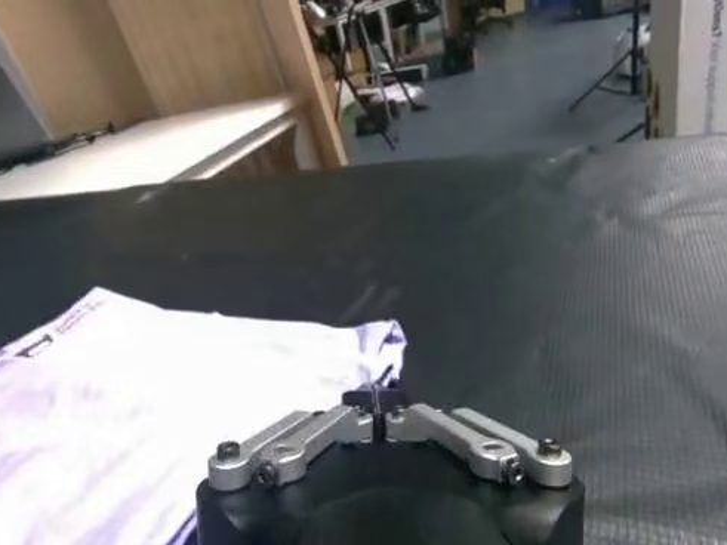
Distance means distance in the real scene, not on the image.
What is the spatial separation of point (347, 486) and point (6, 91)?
1.69 meters

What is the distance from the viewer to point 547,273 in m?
0.30

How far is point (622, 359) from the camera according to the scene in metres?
0.23

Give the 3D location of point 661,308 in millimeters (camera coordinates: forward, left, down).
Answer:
(247, -149, 18)

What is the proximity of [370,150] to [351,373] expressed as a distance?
10.647 ft

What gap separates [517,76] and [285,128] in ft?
11.55

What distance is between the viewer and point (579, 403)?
21.1 cm

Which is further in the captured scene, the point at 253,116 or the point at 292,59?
the point at 292,59

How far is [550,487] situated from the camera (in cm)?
14.4

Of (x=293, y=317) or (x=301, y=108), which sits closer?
(x=293, y=317)

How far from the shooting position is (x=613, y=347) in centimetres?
23.3

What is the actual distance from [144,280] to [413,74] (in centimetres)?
484.5

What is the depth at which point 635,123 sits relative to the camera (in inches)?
99.57

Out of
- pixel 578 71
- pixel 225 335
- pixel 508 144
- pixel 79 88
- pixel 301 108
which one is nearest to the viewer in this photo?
pixel 225 335

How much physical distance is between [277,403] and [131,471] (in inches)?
2.98

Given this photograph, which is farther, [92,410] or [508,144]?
[508,144]

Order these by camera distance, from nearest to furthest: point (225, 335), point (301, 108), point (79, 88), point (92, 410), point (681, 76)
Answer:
point (92, 410) → point (225, 335) → point (681, 76) → point (301, 108) → point (79, 88)

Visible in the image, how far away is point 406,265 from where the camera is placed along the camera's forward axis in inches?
13.61

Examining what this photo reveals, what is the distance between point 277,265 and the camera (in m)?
0.40

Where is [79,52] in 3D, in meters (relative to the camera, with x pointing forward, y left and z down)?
(1.764, 1.050, -0.811)

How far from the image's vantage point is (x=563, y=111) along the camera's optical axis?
118.49 inches

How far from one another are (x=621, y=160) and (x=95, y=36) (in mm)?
1914

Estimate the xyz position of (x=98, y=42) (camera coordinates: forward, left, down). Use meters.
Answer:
(1.726, 0.956, -0.830)
